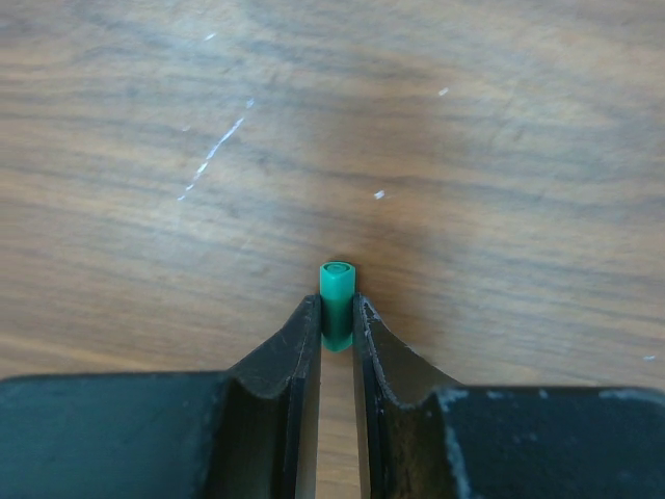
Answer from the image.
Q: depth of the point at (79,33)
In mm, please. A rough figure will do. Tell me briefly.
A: Estimated at 133 mm.
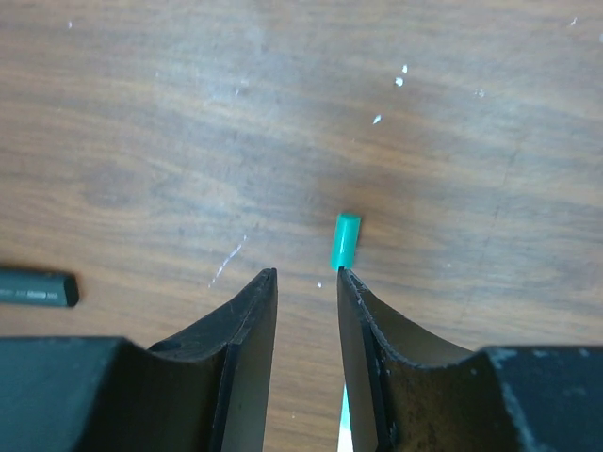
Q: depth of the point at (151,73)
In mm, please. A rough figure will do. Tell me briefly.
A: Estimated at 204 mm.
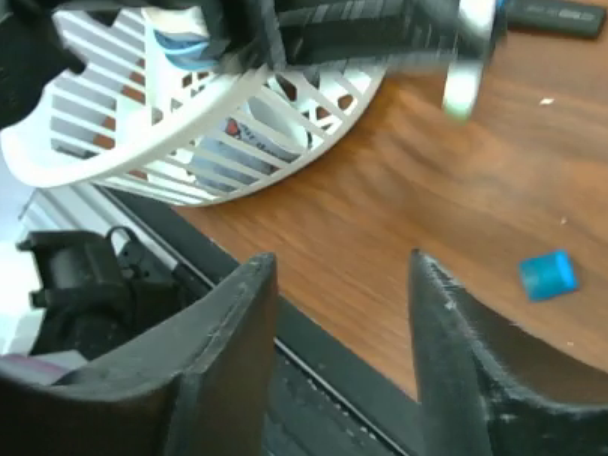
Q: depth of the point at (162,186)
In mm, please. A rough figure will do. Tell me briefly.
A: Estimated at 485 mm.
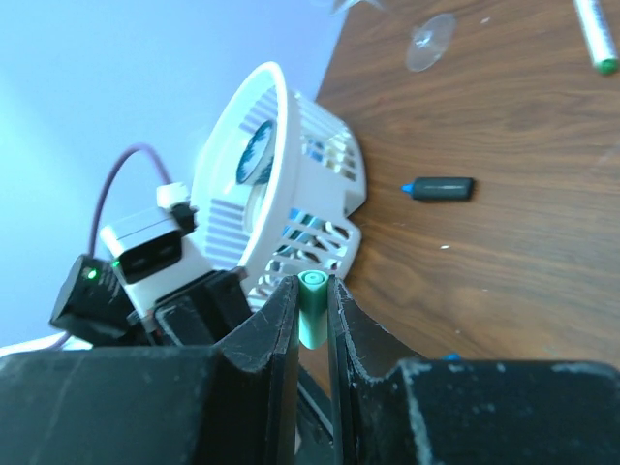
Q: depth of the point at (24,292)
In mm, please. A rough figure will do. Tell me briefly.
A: Estimated at 670 mm.
